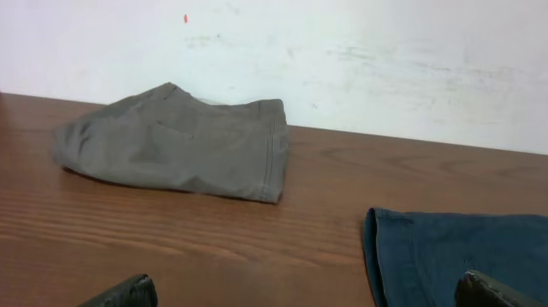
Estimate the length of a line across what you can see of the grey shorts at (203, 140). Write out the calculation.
Real size ≈ 28.8 cm
Opposite edges: (64, 123), (288, 151)
Apparent size = √((288 − 64)² + (151 − 123)²) = 226 px
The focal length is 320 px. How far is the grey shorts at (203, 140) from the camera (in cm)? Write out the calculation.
Distance from the camera = focal length × real size / apparent size = 320 × 28.8 / 226 = 40.8 cm
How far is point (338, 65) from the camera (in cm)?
54.7
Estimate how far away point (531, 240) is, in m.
0.378
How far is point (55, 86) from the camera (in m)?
0.569
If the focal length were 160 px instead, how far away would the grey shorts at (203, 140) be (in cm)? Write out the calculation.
Distance from the camera = focal length × real size / apparent size = 160 × 28.8 / 226 = 20.4 cm
